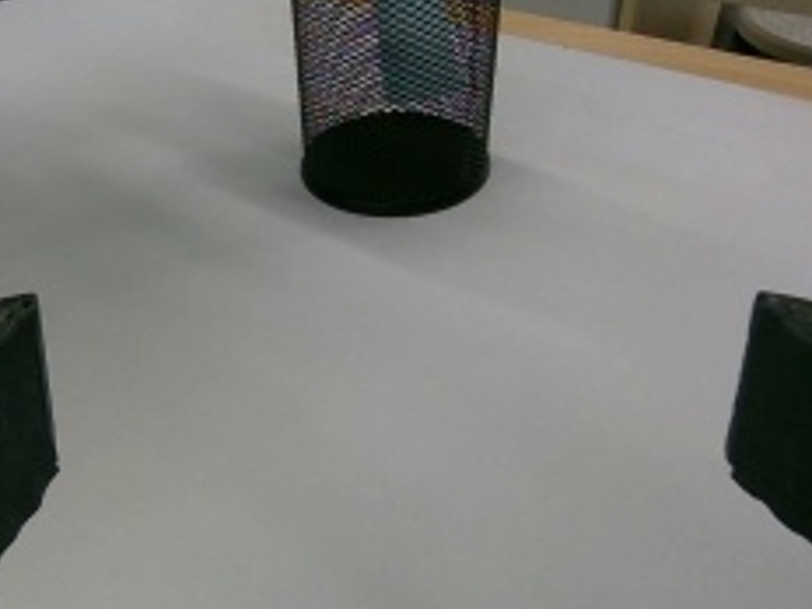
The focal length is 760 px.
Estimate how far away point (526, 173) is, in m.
0.331
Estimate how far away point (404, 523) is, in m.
0.195
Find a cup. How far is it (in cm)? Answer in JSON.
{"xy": [393, 22], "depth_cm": 26.2}
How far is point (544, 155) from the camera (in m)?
0.342
